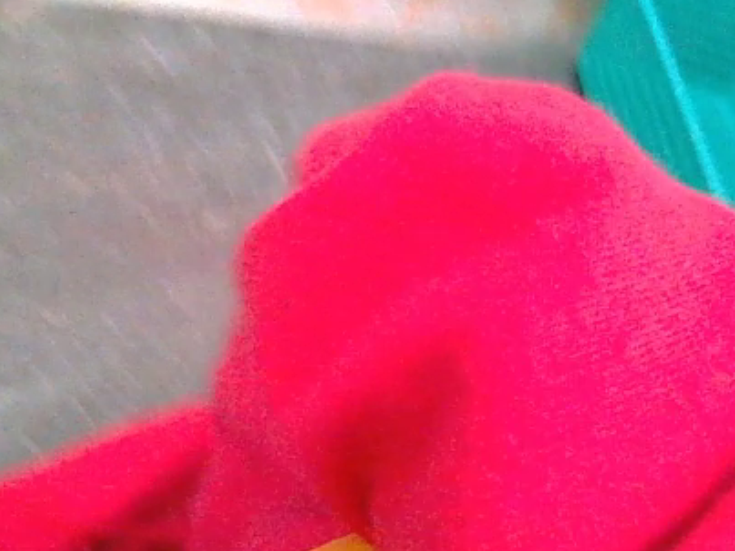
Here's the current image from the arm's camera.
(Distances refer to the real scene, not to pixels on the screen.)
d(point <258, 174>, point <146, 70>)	8.7 cm
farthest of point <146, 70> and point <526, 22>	Point <526, 22>
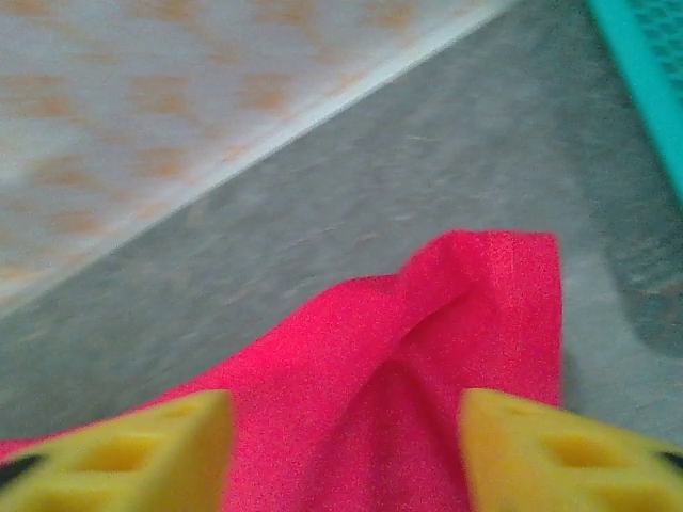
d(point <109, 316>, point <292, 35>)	36.6 cm
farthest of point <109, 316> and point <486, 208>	Point <109, 316>
